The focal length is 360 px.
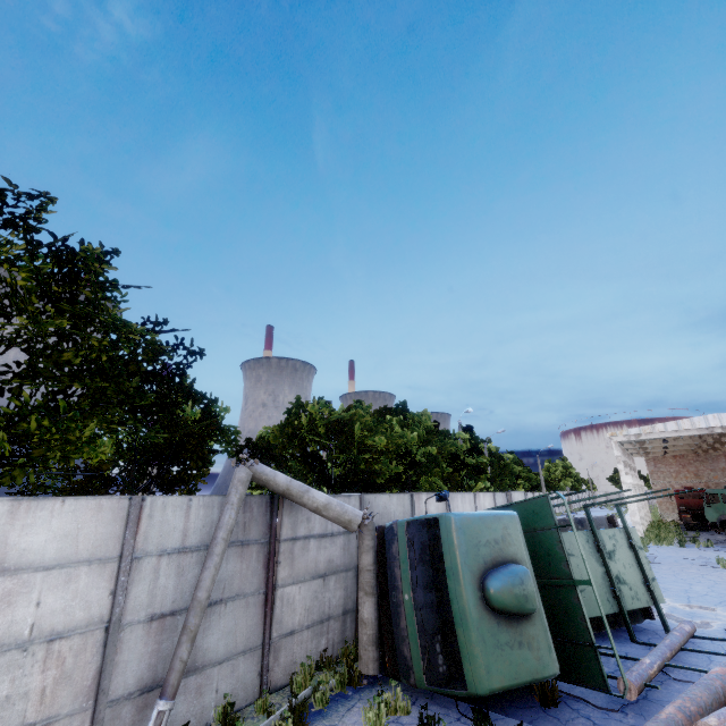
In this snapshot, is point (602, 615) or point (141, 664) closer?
point (141, 664)

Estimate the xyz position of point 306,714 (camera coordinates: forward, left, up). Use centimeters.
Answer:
(626, 97, -606)

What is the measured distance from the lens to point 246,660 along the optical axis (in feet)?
23.0

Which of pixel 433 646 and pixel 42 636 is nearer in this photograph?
pixel 42 636

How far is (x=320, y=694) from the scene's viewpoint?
678 centimetres

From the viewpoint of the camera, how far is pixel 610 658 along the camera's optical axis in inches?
336

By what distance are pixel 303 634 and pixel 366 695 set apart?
175 centimetres

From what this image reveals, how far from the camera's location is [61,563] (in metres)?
5.31

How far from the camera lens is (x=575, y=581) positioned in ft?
23.0

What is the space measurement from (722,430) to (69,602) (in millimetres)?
37358

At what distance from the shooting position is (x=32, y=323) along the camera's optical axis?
6.30 m

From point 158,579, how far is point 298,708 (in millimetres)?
3319

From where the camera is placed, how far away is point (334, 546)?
9188 millimetres

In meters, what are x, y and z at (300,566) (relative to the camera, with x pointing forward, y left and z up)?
(8.27, 1.43, -4.64)

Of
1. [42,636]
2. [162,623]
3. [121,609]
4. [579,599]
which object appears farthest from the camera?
[579,599]

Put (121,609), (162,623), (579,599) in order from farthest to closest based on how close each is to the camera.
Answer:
(579,599)
(162,623)
(121,609)

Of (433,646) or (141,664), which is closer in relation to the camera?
(141,664)

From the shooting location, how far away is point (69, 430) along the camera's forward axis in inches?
303

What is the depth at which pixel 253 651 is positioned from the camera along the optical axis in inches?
281

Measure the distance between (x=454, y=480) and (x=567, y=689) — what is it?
29.3 ft

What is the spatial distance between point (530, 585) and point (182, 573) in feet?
20.7

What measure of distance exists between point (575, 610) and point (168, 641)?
7.39 m

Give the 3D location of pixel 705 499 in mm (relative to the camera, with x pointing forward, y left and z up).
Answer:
(26750, -25204, -10073)
